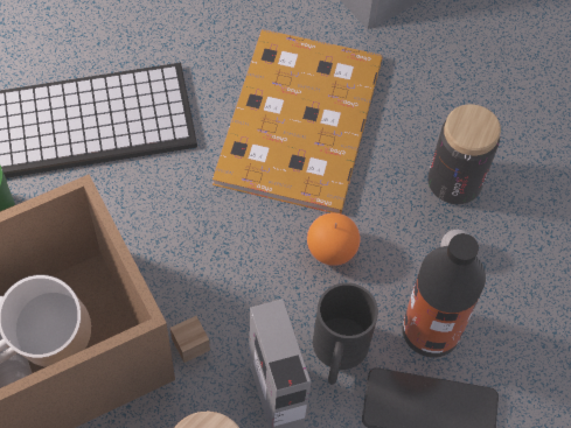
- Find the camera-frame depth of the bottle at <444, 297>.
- I'd say 1.18 m.
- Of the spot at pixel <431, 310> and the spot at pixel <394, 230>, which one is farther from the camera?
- The spot at pixel <394, 230> sits farther back.
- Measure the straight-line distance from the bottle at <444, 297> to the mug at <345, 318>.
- approx 0.18 m
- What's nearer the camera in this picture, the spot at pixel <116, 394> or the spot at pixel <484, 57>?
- Looks like the spot at pixel <116, 394>.
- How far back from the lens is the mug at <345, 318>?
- The depth is 1.33 m.
